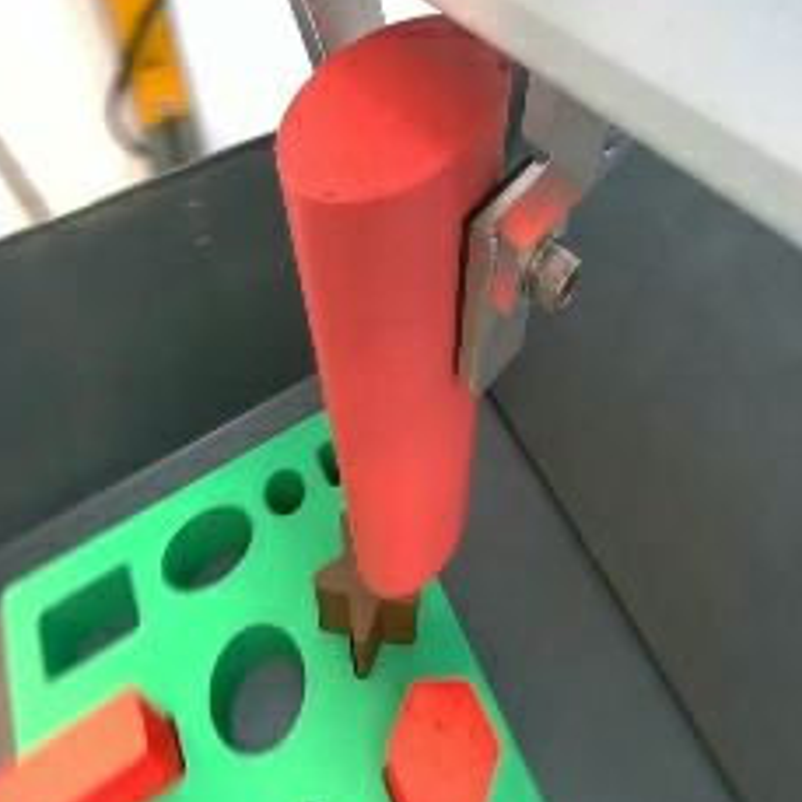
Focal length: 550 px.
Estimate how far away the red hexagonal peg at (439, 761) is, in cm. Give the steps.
Physical size ~ 4.8 cm
Opposite edges: (386, 761), (495, 761)
Size in pixels = 495 - 386 = 109 px
Depth = focal length * physical size / size in pixels = 550 * 4.8 / 109 = 24.2 cm
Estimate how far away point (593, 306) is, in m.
0.399
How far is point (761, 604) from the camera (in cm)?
32.1
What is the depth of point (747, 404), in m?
0.332
